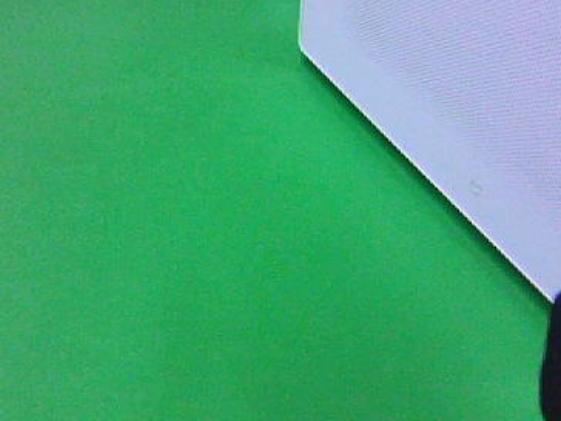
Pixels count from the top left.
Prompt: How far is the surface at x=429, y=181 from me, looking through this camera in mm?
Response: 461 mm.

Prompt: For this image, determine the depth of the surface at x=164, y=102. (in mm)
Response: 503 mm.

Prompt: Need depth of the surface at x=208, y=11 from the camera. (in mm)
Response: 563 mm.

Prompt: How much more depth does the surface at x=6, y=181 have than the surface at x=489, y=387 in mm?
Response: 81 mm.

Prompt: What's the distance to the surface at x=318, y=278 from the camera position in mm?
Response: 418 mm.

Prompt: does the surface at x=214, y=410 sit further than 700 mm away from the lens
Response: Nope.

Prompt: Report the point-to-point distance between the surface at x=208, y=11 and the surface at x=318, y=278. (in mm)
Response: 247 mm.

